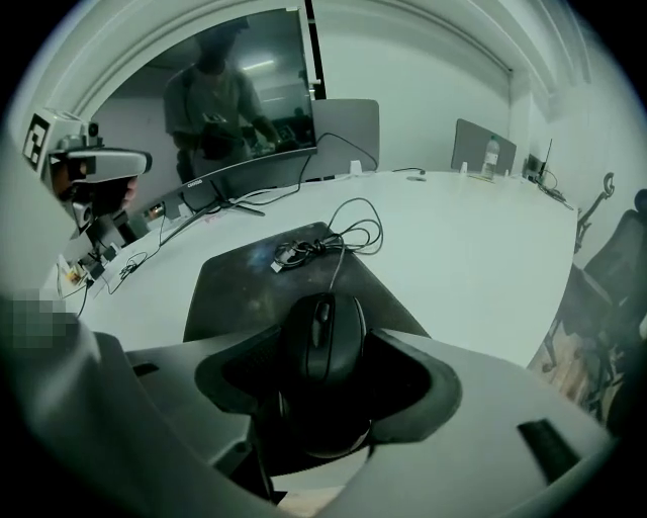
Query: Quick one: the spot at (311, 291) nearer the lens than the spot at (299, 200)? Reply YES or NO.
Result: YES
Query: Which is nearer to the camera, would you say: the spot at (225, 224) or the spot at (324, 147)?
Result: the spot at (225, 224)
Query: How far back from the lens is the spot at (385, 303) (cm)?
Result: 13.2cm
